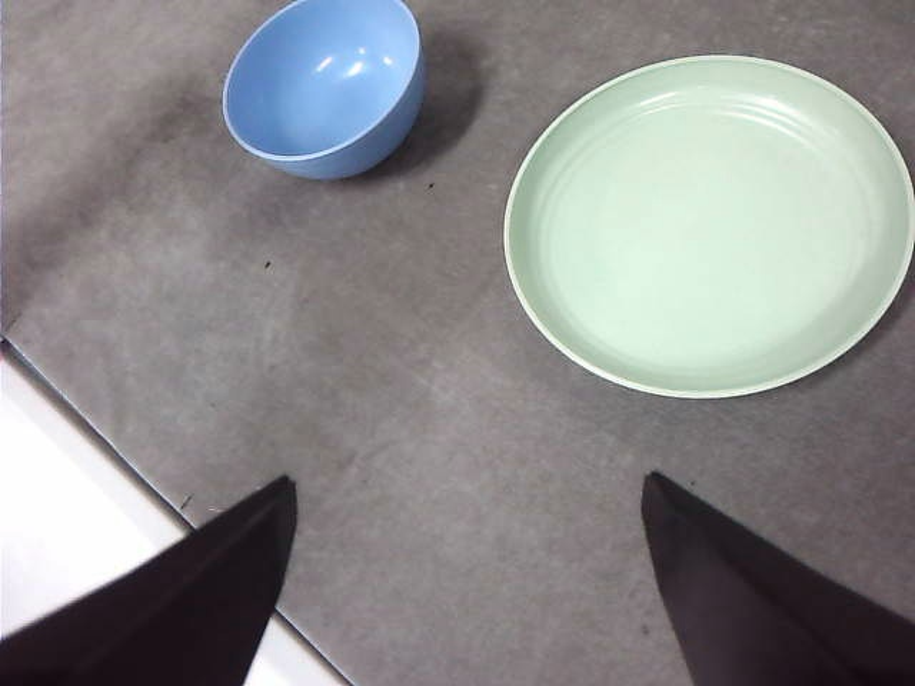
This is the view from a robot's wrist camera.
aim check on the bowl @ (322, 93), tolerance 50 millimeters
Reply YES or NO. NO.
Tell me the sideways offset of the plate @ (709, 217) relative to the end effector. That's 131 millimeters to the right.
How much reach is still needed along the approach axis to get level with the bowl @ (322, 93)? 391 millimeters.
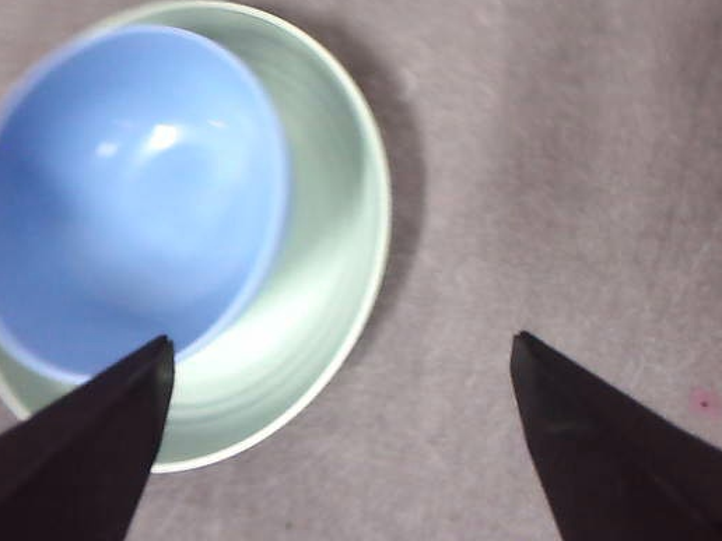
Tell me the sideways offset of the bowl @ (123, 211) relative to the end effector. That's 104 millimeters to the left.
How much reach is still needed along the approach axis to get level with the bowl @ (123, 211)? 174 millimeters.
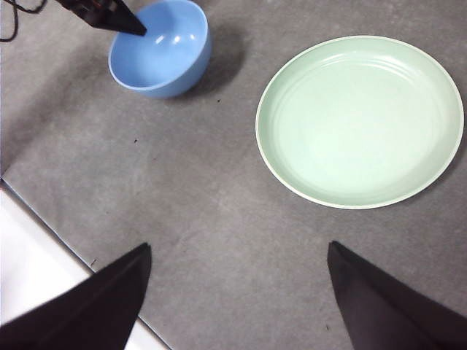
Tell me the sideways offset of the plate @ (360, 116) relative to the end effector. That's 131 millimeters to the right.
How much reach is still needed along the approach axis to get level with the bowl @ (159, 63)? 378 millimeters.
